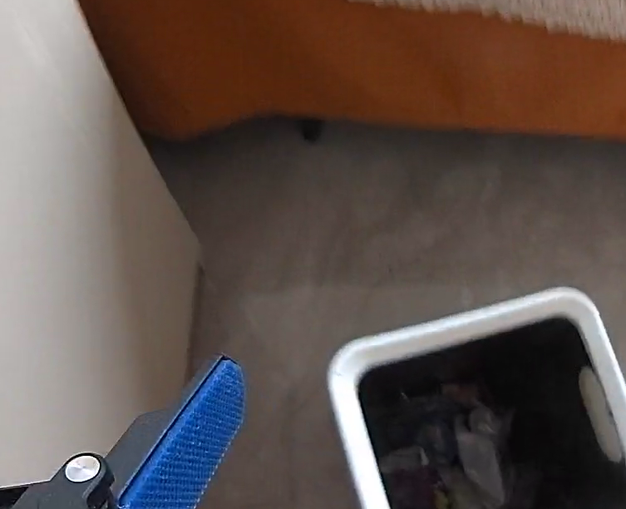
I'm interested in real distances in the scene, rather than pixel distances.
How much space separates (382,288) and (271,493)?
305mm

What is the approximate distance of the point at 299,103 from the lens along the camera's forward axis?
0.605m

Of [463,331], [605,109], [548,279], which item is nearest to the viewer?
[463,331]

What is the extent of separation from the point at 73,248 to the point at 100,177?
61 millimetres

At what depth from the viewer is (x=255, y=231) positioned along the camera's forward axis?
72.0cm

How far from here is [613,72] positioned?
0.468 metres

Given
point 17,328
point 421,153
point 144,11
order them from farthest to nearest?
point 421,153 > point 144,11 > point 17,328

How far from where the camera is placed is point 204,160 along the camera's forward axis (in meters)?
0.771

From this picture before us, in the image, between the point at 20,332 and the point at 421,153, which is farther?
the point at 421,153

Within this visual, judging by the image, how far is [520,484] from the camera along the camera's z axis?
487 mm

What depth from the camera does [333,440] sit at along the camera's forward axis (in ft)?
1.974

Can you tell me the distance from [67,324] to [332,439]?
0.384 m

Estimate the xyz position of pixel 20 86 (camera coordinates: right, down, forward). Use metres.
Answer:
(-0.171, -0.087, 0.243)

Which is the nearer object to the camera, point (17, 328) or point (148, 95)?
point (17, 328)

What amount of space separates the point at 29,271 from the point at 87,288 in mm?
76

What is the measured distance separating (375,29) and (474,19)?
0.097 metres

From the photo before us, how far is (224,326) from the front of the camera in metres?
0.669

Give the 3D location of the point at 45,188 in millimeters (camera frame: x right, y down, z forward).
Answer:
(-169, -36, 284)

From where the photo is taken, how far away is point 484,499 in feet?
1.597

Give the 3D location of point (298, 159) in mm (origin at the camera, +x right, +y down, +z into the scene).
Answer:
(-25, -141, 761)

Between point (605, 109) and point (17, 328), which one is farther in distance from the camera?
point (605, 109)

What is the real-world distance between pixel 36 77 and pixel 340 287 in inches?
19.25

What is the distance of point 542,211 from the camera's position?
0.697m
